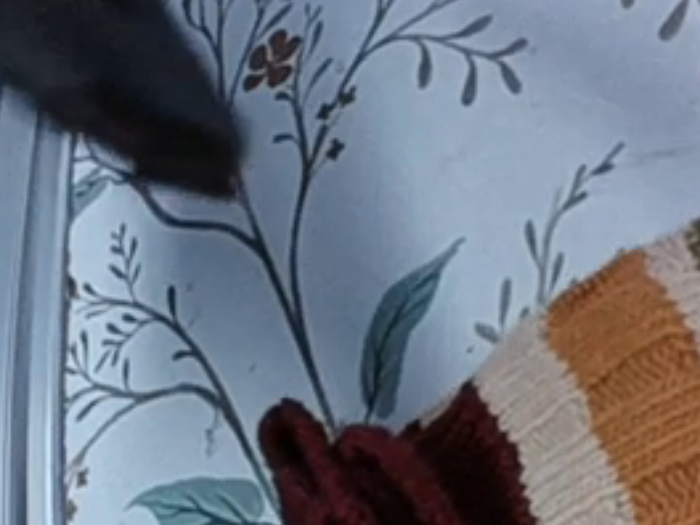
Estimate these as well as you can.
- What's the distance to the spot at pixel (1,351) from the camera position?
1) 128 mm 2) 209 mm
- 2) 209 mm
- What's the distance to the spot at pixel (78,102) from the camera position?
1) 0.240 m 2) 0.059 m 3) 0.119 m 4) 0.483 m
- 2) 0.059 m
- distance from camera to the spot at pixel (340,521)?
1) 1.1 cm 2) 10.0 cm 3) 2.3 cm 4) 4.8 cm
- 2) 10.0 cm
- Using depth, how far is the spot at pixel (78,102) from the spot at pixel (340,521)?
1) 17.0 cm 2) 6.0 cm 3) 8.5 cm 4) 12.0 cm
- 2) 6.0 cm
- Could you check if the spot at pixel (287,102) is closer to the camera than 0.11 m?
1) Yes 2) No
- 2) No
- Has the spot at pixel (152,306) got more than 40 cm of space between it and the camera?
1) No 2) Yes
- 1) No
